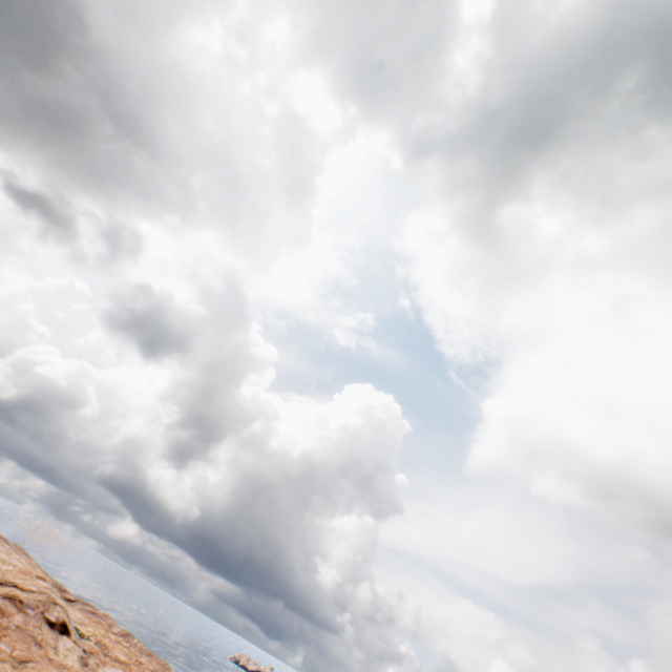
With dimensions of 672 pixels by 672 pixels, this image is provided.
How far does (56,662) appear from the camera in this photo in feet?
83.4

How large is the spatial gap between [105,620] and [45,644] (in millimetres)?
28500

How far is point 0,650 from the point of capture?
22.6m

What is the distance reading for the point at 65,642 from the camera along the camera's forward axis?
92.3 ft

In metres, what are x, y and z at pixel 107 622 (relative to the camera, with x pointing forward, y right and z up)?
(47.12, -32.03, -40.13)

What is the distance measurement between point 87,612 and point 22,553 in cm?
1198

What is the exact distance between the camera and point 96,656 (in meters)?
38.1

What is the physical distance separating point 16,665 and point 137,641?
33839 mm

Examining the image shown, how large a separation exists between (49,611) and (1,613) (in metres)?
4.73

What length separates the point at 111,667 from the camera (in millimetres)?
38094

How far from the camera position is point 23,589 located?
28266 mm

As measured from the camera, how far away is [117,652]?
4219 cm

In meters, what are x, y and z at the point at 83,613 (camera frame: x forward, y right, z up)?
(45.38, -34.10, -37.51)

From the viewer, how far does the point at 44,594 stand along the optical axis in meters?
29.4

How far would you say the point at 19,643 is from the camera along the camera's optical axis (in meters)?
24.3

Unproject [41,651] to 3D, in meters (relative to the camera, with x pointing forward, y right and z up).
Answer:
(25.19, -22.08, -23.65)
